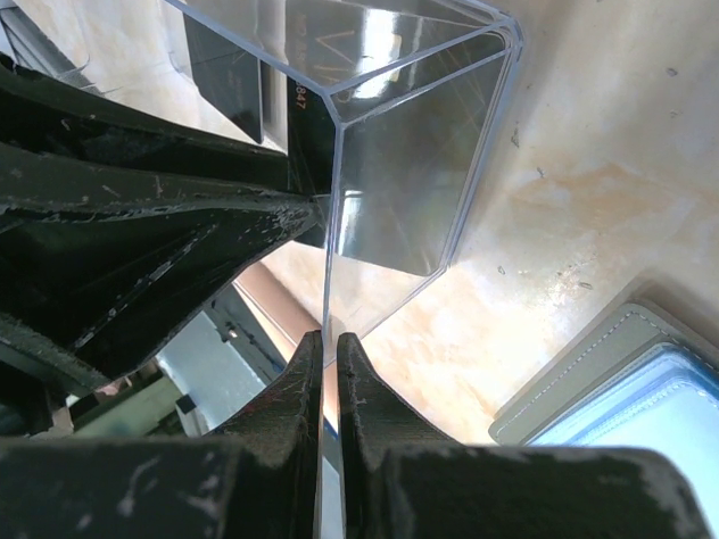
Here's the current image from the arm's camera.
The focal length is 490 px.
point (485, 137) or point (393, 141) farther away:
point (485, 137)
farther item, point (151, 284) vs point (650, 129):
point (151, 284)
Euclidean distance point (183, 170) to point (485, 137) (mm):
84
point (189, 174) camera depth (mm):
137
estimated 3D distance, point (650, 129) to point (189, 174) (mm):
115
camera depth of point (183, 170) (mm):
135
